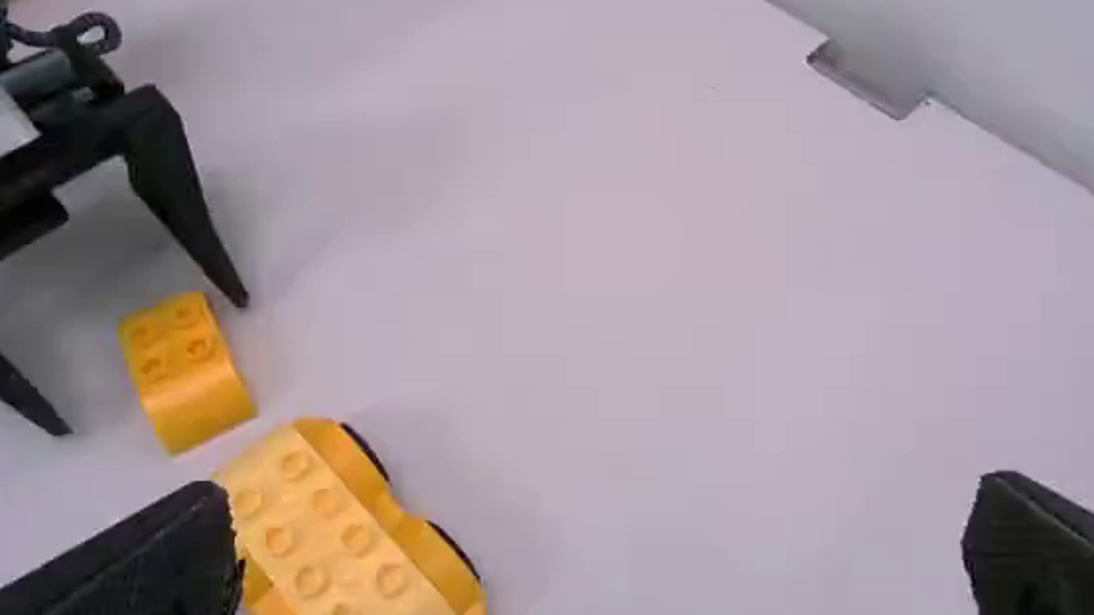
Estimate the physical length of the block at pixel (192, 391) from the picture. (in centimeters) Answer: Looks like 5 centimetres.
depth from camera for the block at pixel (192, 391)
(in centimeters) Answer: 27 centimetres from the camera.
